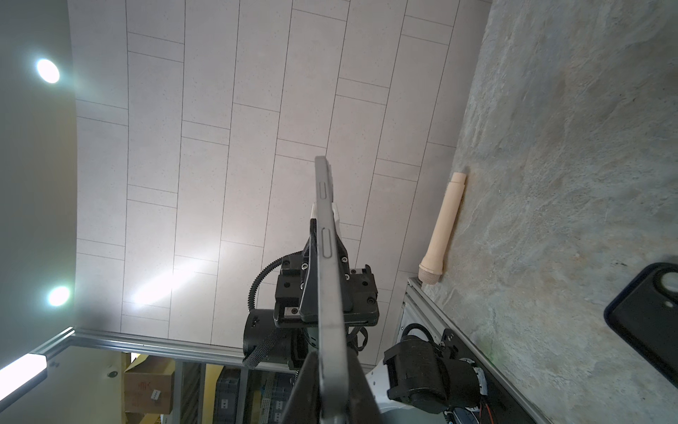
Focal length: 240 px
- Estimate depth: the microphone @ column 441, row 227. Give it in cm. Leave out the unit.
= 51.6
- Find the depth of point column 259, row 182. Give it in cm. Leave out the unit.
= 61.7
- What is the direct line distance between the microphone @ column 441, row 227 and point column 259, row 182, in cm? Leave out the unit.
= 45.3
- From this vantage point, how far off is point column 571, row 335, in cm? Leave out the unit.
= 27.1
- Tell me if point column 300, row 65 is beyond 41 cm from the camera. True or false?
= true
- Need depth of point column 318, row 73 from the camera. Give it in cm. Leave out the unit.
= 57.8
